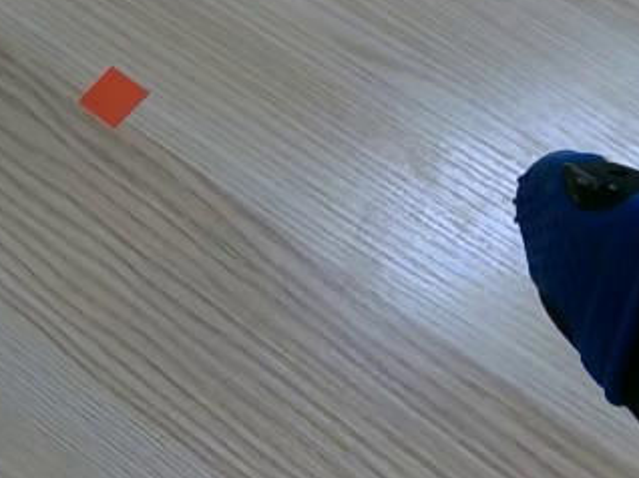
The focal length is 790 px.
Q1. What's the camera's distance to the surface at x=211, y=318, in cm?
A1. It's 28.3 cm away.

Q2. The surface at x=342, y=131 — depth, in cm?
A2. Estimated at 30.7 cm.

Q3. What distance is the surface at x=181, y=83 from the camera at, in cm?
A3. Estimated at 30.4 cm.

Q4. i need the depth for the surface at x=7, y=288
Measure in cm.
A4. Roughly 27.6 cm.

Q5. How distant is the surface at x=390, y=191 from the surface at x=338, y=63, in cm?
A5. Roughly 5.7 cm in a straight line.

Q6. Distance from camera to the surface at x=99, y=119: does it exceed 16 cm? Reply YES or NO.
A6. YES

